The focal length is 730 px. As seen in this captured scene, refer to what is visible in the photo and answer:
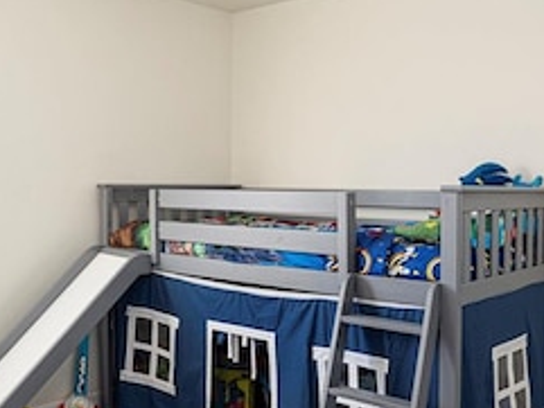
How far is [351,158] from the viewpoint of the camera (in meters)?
4.26

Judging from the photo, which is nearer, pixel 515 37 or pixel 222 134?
pixel 515 37

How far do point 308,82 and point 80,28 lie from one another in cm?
140

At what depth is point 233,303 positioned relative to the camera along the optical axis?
3.38 metres

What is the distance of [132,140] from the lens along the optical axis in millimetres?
4231

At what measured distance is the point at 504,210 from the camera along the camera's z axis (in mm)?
3125

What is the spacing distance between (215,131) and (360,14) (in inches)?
47.8

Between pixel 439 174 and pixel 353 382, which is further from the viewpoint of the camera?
pixel 439 174

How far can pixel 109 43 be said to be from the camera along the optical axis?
409 cm

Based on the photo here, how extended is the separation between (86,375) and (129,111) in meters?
1.51

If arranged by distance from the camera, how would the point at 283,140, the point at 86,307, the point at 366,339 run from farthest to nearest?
the point at 283,140
the point at 86,307
the point at 366,339

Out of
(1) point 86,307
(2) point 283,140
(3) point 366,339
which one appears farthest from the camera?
(2) point 283,140

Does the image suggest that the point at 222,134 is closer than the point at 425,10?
No

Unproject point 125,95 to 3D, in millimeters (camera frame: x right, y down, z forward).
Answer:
(-864, -635, 4184)

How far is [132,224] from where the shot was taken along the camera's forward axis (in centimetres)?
406

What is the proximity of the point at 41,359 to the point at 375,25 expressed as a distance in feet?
8.27

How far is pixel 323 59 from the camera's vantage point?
4.38 metres

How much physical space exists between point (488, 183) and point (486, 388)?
971 millimetres

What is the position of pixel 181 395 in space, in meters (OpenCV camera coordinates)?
(-0.45, 0.94, 3.60)

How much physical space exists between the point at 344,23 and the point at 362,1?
0.17 m

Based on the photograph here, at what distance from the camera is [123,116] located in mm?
4176

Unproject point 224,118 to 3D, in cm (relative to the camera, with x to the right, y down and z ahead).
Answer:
(-33, -58, 484)

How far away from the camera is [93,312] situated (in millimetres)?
3449
